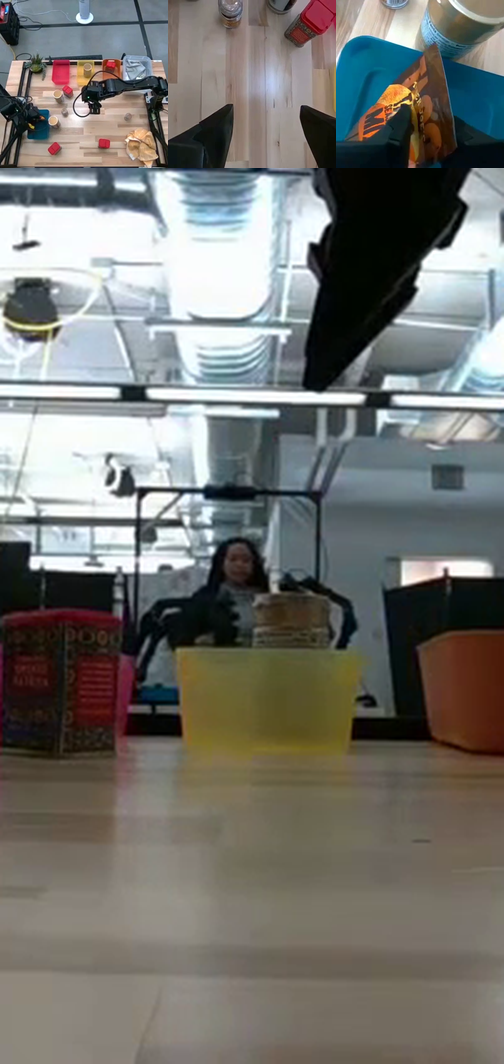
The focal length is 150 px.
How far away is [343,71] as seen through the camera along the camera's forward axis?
173 mm

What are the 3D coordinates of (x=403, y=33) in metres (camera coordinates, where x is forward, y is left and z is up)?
(0.213, 0.024, 0.071)

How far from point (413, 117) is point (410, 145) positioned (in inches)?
0.67

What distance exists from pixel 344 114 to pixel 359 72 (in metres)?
0.053

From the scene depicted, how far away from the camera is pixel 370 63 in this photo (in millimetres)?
182

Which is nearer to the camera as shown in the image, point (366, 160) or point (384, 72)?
point (366, 160)

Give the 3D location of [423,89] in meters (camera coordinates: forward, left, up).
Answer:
(0.092, -0.002, -0.003)

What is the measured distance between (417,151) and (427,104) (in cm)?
2.8

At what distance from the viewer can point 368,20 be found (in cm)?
20.4

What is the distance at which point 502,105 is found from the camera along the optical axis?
205mm

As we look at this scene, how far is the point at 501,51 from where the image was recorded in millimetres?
245

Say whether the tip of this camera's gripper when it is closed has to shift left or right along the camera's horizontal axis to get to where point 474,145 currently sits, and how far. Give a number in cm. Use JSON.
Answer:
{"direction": "right", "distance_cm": 1.8}

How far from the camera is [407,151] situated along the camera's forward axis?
7.2cm

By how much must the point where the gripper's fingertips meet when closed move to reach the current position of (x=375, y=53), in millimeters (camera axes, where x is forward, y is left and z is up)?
(71, 54, 58)

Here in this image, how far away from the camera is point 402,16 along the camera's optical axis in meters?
0.217

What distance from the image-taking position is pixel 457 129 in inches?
2.71

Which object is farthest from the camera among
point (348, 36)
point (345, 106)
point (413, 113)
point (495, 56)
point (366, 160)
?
point (495, 56)

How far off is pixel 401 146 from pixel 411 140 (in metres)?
0.039

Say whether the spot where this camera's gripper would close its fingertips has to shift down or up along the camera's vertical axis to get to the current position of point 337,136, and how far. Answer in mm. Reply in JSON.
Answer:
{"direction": "down", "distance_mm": 39}

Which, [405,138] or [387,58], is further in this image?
[387,58]

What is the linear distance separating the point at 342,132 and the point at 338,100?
0.037 meters

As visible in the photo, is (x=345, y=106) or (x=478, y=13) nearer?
(x=478, y=13)

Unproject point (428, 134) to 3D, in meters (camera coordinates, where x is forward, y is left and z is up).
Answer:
(0.082, -0.004, -0.027)

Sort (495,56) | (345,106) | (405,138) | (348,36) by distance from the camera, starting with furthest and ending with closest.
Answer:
(495,56) → (348,36) → (345,106) → (405,138)

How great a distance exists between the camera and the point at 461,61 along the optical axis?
0.226m

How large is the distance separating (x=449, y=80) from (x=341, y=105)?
0.133 m

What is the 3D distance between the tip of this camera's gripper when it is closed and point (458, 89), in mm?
101
